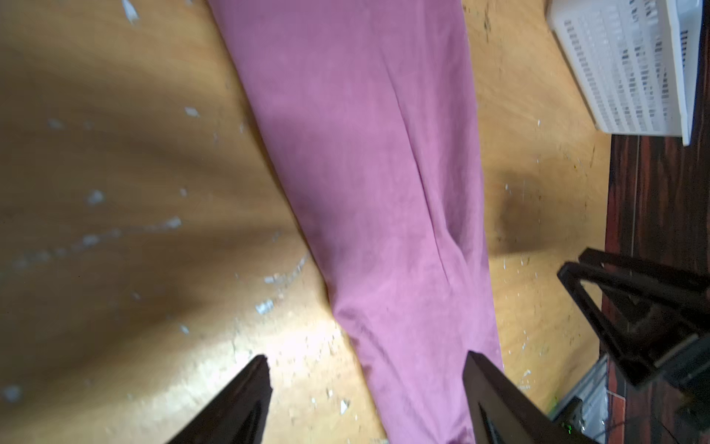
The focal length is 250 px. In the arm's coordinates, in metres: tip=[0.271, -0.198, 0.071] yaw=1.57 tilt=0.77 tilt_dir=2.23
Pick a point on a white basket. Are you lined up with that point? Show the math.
White basket: at (629, 43)
Where the gripper would land, going straight down: (296, 313)
Error right in the image ≈ 0.352 m
Error up in the image ≈ 0.230 m
Image right, in the arm's axes = (cos(yaw), sin(yaw)) = (cos(1.57), sin(1.57)) = (0.001, 1.000)
Image up, in the arm's axes = (-sin(yaw), cos(yaw)) = (-1.000, 0.001)
Move = error right * image right + error up * image up = 0.352 * (0.001, 1.000) + 0.230 * (-1.000, 0.001) = (-0.230, 0.352) m
Goal = tip + move = (0.271, -0.198) + (-0.230, 0.352) = (0.041, 0.154) m
Length of the move = sqrt((-0.230)^2 + 0.352^2) = 0.420 m
Lined up (within 0.02 m)? 0.420 >= 0.02, so no
